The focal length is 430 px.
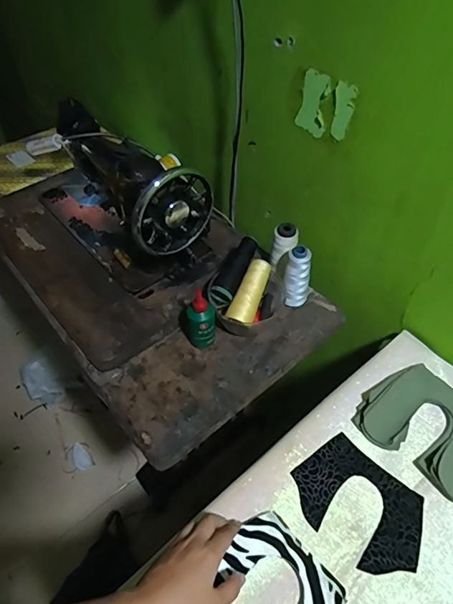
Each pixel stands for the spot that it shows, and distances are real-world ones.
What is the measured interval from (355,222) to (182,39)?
44.9 cm

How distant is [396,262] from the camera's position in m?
0.635

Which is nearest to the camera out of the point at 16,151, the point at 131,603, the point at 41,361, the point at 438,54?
the point at 131,603

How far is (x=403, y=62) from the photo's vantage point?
48.1cm

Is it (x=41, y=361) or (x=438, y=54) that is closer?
(x=438, y=54)

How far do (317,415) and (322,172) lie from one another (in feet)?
1.218

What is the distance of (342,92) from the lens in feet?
1.820

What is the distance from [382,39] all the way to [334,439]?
19.12 inches

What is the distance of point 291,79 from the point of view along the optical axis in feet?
2.013

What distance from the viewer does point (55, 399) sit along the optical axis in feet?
4.457

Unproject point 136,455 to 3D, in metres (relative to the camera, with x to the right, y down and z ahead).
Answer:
(-0.267, 0.457, 1.275)

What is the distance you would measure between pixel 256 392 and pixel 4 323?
1.327 m

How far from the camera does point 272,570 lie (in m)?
0.473

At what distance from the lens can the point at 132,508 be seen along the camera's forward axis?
1183 millimetres

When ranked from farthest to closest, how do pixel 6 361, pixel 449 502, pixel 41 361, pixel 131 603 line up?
pixel 6 361, pixel 41 361, pixel 449 502, pixel 131 603

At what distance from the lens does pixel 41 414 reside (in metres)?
1.365

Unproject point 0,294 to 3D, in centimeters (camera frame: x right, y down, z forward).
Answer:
(-91.2, -3.0, 173.0)

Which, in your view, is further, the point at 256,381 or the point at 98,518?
the point at 98,518

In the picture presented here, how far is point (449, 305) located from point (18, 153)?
952 mm

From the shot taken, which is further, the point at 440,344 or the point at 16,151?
the point at 16,151

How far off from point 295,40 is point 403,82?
0.171 meters

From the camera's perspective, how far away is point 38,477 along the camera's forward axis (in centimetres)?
124.1

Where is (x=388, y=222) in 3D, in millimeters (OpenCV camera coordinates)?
(232, -113, 613)
